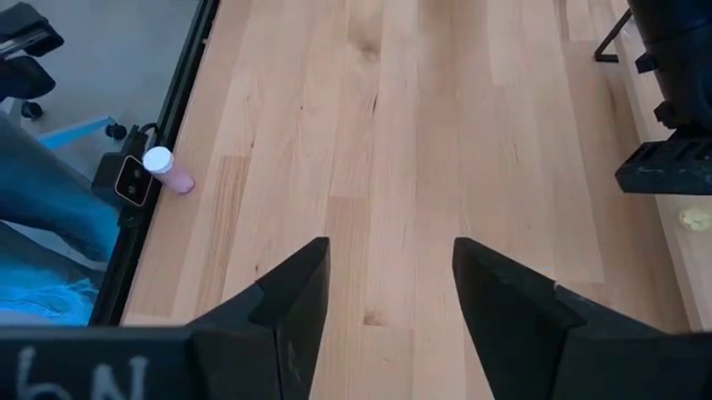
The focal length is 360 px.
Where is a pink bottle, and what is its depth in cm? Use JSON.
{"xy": [169, 171], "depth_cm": 35.2}
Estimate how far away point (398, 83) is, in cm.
44.9
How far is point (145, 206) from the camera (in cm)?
37.7
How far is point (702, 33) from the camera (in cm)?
22.2
